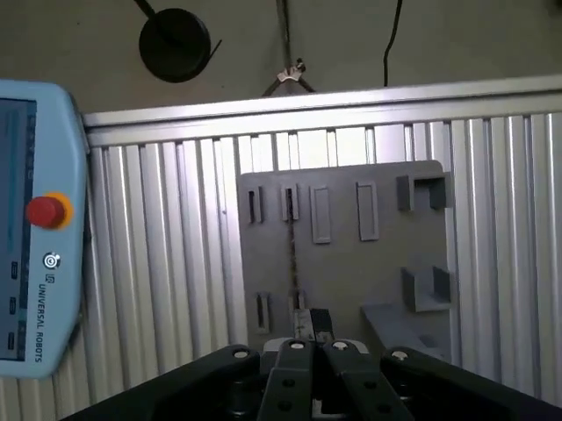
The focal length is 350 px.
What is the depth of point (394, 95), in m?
0.352
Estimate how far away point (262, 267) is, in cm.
35.7
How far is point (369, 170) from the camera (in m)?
0.348
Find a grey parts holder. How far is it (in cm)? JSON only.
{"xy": [356, 240], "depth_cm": 35.1}
